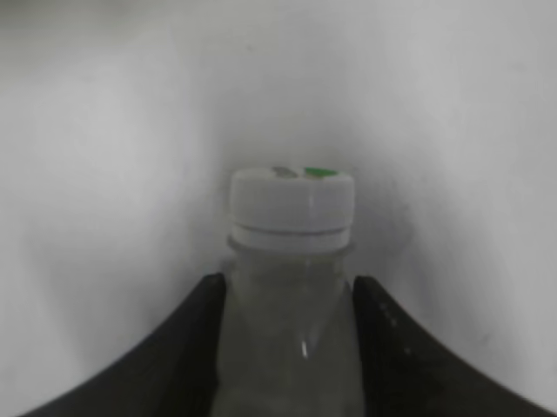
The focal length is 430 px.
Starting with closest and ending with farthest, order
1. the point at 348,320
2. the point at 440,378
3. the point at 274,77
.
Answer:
the point at 440,378 → the point at 348,320 → the point at 274,77

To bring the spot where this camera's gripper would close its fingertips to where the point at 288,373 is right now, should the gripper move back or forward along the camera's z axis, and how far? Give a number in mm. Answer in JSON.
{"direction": "back", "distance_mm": 21}

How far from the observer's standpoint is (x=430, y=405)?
64mm

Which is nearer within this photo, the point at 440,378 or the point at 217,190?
the point at 440,378

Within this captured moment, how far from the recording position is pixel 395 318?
92mm

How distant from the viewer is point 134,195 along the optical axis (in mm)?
133

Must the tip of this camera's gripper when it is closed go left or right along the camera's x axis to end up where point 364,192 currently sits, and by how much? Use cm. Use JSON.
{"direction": "right", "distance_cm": 2.6}

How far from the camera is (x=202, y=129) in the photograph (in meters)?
0.131

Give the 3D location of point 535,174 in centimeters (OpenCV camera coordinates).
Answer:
(8.6, -0.6, 14.4)

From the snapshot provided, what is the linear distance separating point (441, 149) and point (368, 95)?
0.030 metres

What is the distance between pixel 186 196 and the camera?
134 mm

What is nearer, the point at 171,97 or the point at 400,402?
the point at 400,402

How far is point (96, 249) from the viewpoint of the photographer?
135 mm

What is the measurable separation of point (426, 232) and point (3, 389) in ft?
0.486

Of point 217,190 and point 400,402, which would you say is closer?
point 400,402

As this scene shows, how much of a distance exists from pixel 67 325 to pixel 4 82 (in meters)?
0.076

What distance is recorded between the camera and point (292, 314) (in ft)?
0.339

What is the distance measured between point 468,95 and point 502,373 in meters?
0.100

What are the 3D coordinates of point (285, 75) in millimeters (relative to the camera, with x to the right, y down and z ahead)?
(2, -36, 131)

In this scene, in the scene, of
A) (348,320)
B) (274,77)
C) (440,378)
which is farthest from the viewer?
(274,77)

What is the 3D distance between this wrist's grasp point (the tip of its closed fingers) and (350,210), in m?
0.035

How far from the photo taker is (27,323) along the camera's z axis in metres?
0.137

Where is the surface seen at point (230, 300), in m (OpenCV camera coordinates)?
(-0.012, 0.028, 0.111)

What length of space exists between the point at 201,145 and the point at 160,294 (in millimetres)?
50

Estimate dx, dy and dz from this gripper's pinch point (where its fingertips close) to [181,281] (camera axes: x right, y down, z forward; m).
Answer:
(-0.034, -0.003, 0.019)

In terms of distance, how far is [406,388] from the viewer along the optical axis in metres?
0.072

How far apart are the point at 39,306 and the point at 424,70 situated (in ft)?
0.465
